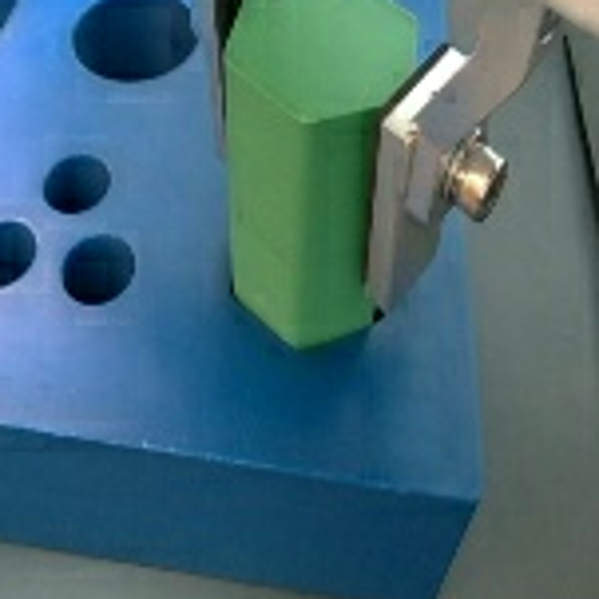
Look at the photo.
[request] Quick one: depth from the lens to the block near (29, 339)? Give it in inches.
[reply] 5.8 inches
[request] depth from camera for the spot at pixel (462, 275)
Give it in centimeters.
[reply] 16.8 centimeters
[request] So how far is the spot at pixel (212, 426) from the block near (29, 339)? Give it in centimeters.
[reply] 4.8 centimeters
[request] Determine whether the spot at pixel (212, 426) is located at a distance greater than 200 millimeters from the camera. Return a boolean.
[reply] false
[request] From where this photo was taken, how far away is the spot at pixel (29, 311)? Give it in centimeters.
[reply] 15.1 centimeters
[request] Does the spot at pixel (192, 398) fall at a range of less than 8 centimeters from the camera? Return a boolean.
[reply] false
